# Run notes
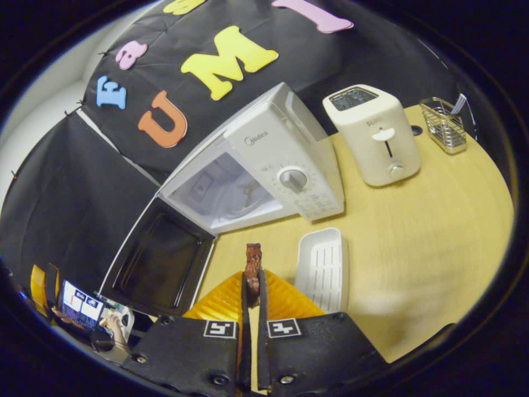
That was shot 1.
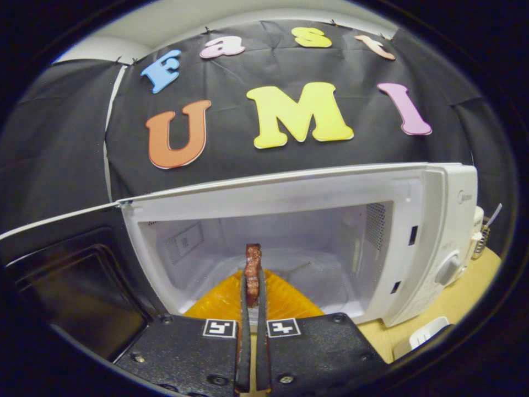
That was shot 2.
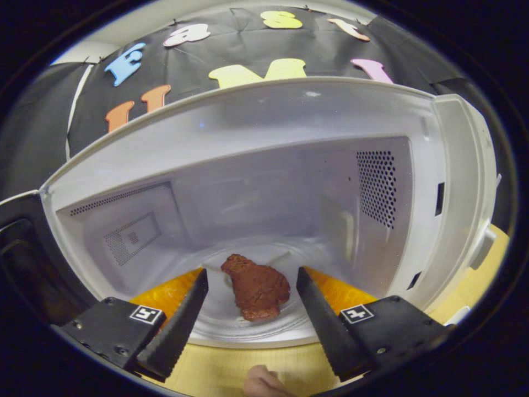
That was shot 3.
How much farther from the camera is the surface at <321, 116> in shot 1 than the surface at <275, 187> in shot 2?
44.0 cm
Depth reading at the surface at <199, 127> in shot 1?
~69.2 cm
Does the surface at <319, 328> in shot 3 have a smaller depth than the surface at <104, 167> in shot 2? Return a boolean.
true
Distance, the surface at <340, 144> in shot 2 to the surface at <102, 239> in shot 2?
~63.8 cm
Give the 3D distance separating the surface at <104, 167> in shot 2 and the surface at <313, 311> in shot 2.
~92.1 cm
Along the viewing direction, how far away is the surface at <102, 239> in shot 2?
~9.9 cm
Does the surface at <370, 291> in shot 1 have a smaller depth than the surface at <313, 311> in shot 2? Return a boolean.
false
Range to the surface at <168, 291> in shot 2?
~15.0 cm
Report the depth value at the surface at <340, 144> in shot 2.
~53.5 cm
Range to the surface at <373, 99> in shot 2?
~49.3 cm
